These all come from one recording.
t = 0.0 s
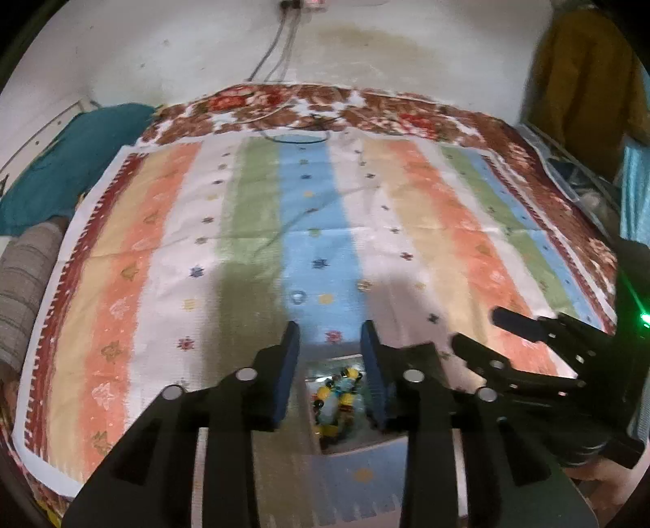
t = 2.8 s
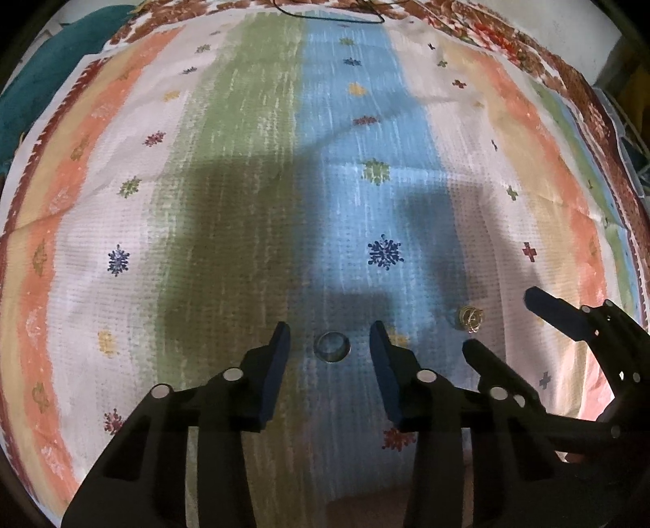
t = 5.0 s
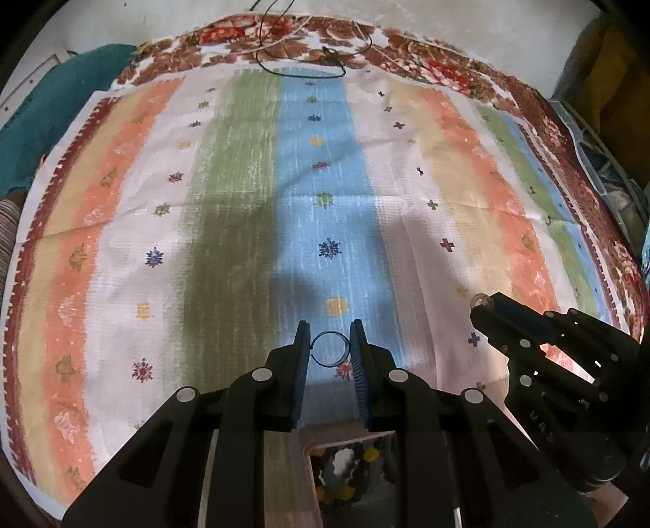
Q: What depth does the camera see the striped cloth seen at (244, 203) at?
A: About 0.257 m from the camera.
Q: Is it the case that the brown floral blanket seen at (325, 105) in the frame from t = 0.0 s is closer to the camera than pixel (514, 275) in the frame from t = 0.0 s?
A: Nope.
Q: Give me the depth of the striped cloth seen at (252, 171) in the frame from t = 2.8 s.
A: The depth is 0.159 m.
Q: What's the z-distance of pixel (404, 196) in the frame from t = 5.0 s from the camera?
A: It's roughly 0.291 m from the lens.
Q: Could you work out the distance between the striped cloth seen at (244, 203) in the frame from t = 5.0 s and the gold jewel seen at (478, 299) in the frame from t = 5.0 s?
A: About 0.243 m, straight-line.
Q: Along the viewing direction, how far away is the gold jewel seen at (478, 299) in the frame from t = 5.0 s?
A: The gold jewel seen at (478, 299) in the frame from t = 5.0 s sits about 0.151 m away.
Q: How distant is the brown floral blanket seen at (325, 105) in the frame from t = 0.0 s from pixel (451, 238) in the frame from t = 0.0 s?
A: roughly 0.646 m
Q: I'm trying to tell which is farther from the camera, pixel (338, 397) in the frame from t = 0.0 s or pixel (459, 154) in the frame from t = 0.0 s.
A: My answer is pixel (459, 154) in the frame from t = 0.0 s.
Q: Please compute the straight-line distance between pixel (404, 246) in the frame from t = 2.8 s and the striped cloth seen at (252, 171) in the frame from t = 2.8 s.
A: They're about 0.115 m apart.
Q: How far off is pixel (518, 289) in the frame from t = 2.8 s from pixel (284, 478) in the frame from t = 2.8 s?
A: About 0.212 m apart.
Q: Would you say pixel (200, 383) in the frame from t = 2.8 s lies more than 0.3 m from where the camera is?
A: Nope.
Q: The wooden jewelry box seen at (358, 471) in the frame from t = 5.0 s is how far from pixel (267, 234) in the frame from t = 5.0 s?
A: Roughly 0.241 m in a straight line.
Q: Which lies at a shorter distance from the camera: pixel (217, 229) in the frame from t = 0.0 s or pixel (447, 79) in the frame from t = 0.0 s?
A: Pixel (217, 229) in the frame from t = 0.0 s, it seems.
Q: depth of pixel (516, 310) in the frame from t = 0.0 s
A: About 0.354 m from the camera.
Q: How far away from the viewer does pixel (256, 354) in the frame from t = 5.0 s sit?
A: About 0.196 m.
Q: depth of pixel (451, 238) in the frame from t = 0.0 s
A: Pixel (451, 238) in the frame from t = 0.0 s sits about 0.435 m away.
